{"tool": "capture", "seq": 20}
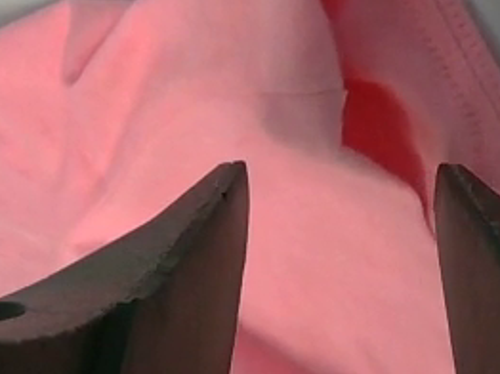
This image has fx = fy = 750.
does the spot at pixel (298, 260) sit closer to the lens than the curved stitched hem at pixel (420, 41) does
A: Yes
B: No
B
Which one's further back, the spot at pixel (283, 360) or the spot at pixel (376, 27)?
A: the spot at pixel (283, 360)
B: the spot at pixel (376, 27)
A
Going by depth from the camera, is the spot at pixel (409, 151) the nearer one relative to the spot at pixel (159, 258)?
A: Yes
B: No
B
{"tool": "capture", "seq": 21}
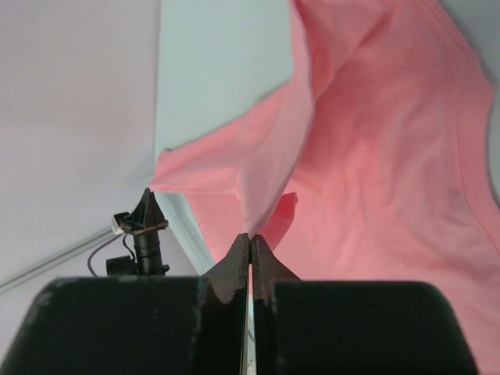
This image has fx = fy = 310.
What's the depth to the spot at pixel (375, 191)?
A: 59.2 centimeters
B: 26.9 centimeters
B
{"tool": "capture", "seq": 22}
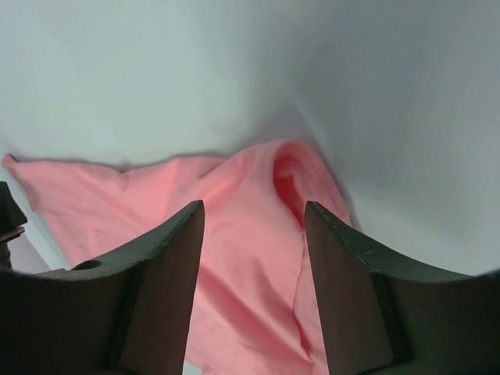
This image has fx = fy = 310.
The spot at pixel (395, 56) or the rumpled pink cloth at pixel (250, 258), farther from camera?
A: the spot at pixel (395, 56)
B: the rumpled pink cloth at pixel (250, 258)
B
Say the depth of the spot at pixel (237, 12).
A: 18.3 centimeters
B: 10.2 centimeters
A
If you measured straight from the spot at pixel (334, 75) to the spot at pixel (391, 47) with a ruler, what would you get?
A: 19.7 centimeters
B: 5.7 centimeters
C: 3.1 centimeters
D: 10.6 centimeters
C
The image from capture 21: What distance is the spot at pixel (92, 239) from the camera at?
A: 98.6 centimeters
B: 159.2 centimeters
A
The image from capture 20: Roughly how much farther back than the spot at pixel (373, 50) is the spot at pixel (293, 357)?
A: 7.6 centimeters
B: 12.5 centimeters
A
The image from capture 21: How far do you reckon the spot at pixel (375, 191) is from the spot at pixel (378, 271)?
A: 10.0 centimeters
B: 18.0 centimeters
A
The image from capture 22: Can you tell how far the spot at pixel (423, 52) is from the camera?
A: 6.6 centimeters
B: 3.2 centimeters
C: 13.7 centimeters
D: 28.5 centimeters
C
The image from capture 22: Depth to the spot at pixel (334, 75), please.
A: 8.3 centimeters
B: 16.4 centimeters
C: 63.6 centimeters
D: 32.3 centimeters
B
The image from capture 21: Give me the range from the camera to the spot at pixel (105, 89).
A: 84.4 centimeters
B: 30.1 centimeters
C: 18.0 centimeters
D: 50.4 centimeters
D
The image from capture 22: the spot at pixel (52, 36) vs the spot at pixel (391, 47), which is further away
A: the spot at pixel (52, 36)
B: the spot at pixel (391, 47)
A
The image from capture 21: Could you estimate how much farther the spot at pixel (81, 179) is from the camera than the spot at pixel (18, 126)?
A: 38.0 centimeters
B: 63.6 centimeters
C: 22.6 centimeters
C
